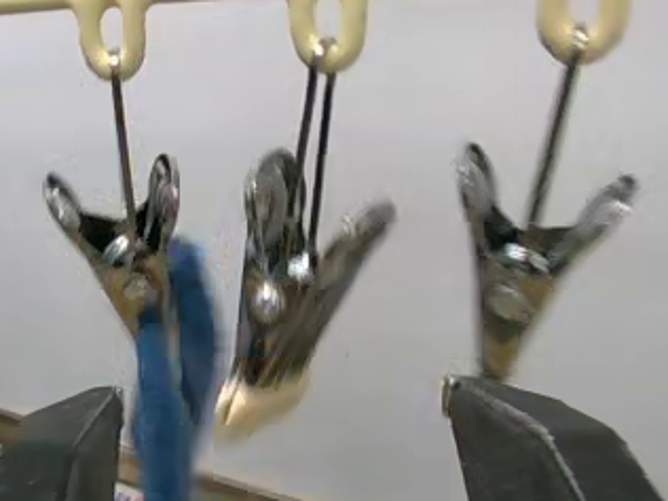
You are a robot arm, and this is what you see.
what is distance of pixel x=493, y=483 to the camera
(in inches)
3.6 in
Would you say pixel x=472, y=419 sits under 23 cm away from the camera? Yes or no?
Yes
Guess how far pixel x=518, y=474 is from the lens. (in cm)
8.6 cm
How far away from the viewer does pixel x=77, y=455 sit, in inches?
3.0 in
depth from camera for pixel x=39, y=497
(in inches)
2.8 in
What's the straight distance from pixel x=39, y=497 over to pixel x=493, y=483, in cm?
4.9 cm
